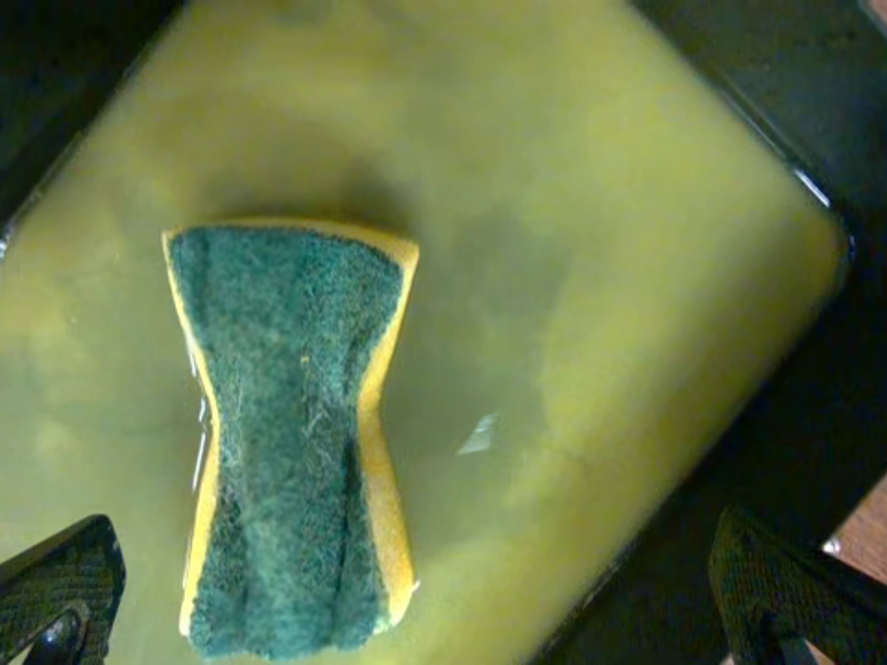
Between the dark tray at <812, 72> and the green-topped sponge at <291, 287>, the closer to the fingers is the green-topped sponge.
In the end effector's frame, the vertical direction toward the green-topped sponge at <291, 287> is up.
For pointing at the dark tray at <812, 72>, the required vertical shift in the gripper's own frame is up.
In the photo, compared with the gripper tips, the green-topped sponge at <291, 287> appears higher.
